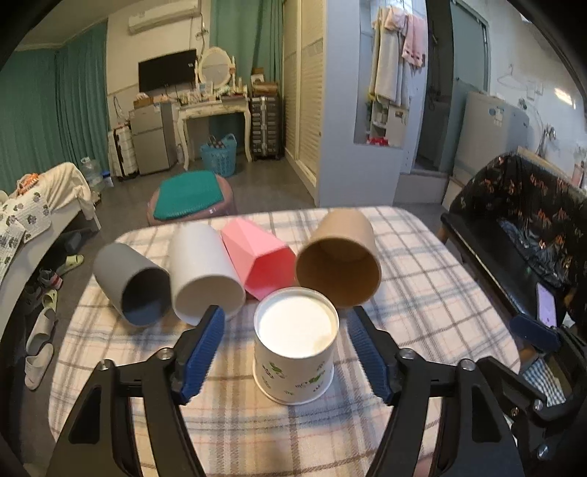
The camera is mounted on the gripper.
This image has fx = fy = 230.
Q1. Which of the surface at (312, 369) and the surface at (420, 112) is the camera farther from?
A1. The surface at (420, 112).

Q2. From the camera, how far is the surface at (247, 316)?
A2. 9.0 inches.

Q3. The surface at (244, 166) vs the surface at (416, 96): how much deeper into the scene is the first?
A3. 44.4 inches.

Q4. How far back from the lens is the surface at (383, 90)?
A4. 37.5 inches.

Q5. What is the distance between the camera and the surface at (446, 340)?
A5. 7.5 inches.

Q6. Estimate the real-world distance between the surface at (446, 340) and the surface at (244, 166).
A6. 89.6 inches.

